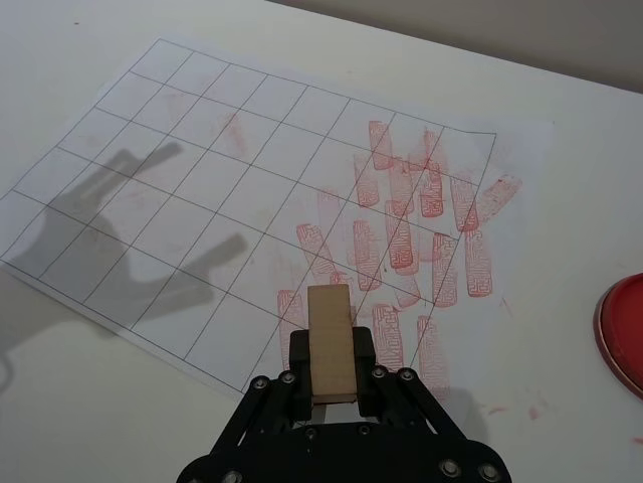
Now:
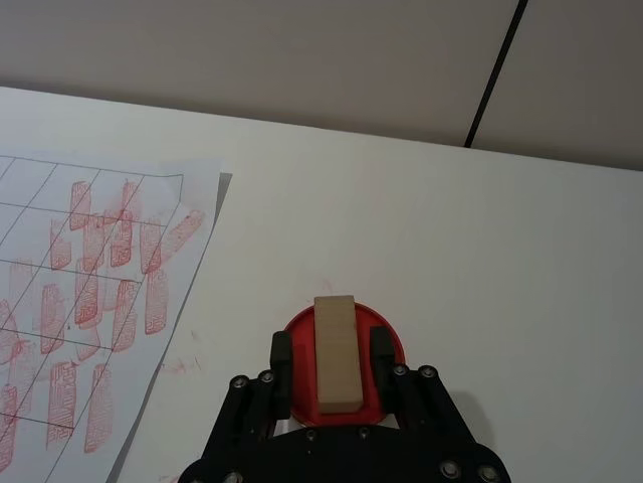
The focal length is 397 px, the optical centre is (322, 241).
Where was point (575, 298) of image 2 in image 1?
out of view
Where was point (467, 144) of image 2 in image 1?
out of view
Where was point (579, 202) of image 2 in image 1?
out of view
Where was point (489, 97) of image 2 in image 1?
out of view
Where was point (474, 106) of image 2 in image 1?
out of view
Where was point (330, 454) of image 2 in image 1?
on the gripper
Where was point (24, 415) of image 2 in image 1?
hidden
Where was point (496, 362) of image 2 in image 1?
out of view
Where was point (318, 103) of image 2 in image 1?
out of view
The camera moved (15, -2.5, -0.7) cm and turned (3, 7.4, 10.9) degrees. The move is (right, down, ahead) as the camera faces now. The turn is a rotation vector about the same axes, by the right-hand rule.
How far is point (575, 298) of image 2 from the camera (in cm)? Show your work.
Same point in image 1: out of view, so can't triangulate
Depth by eye: about 21.3 cm
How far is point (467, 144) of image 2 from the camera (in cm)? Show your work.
Same point in image 1: out of view, so can't triangulate
Depth by eye: about 26.7 cm
